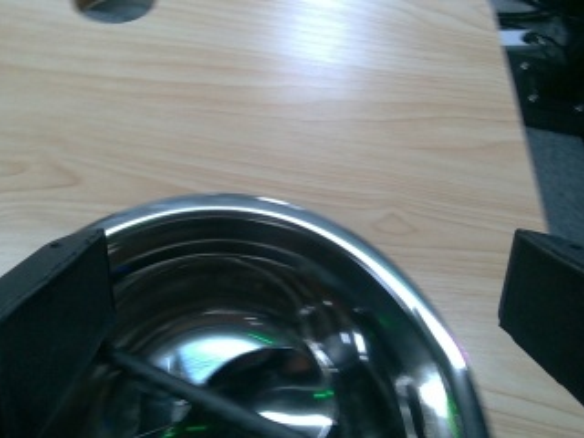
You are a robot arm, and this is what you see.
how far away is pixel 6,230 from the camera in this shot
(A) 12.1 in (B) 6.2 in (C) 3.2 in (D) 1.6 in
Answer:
(B) 6.2 in
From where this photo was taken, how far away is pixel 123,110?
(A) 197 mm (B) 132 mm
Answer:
(A) 197 mm
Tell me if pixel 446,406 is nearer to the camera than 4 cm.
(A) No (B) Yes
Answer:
(A) No
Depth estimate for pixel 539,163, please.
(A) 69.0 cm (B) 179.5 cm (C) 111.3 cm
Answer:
(C) 111.3 cm
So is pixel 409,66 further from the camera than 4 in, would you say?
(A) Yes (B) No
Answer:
(A) Yes
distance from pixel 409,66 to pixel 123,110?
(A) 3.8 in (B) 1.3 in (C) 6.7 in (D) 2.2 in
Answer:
(C) 6.7 in
